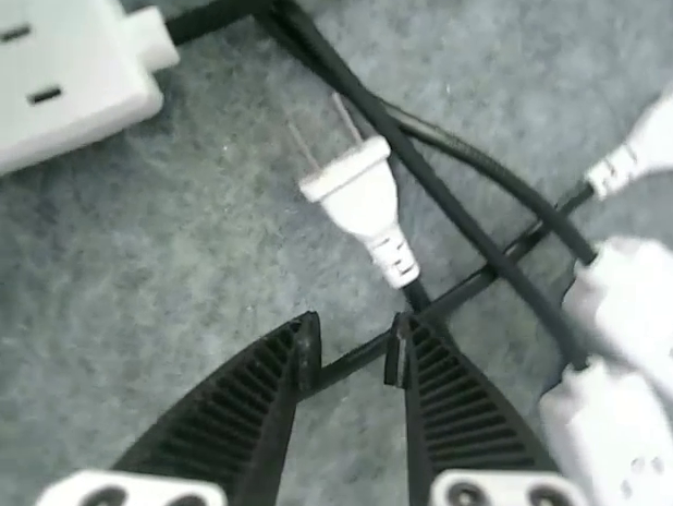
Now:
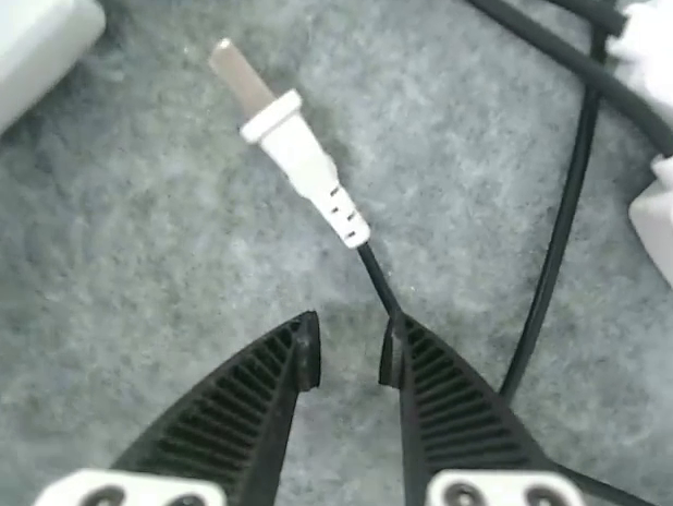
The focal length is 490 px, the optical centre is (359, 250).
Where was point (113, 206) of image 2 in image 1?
[108, 269]
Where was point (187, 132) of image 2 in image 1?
[203, 220]
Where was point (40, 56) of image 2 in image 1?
[92, 131]
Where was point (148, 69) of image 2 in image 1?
[184, 154]
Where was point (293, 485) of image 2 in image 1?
out of view
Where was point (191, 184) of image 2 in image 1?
[190, 268]
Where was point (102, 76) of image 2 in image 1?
[137, 148]
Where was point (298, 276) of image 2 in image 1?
hidden
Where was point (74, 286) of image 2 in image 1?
[42, 335]
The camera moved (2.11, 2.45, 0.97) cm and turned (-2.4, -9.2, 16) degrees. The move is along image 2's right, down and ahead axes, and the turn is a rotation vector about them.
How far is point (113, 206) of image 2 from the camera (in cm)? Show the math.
Same point in image 1: (108, 269)
Lens distortion: small
With the camera's turn undone = (108, 269) rotated by (2.4, 9.2, -16) degrees = (211, 302)
Disparity in x = 211 - 113 = 98 px
Pixels from centre = 211 - 359 = -148 px
Depth = (focal length · move right - pixels from centre · move ahead) / disparity = (490 · 2.11 - (-148) · 0.97) / 98 = (1033.9 - (-143.56)) / 98 = 1177.46 / 98 = 12.0 cm
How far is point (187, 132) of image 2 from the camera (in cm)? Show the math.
Same point in image 1: (203, 220)
Lens distortion: small
With the camera's turn undone = (203, 220) rotated by (2.4, 9.2, -16) degrees = (280, 233)
Disparity in y = 233 - 132 = 101 px
Pixels from centre = 233 - 250 = -17 px
Depth = (focal length · move down - pixels from centre · move ahead) / disparity = (490 · 2.45 - (-17) · 0.97) / 101 = (1200.5 - (-16.49)) / 101 = 1216.99 / 101 = 12.0 cm
